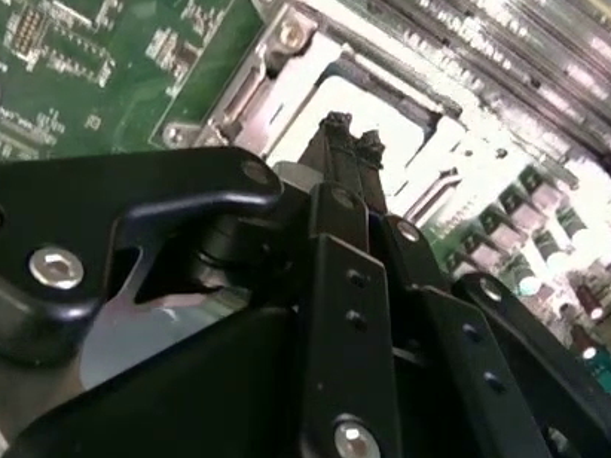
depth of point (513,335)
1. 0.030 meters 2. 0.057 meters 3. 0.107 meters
3.
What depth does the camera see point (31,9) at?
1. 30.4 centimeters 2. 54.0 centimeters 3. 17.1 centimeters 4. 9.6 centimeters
3.
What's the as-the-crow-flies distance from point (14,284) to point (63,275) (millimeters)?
6 millimeters
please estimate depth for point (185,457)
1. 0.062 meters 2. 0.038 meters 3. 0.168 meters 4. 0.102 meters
1.
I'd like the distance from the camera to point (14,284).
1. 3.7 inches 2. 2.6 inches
2.
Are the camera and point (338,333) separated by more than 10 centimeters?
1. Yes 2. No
2.
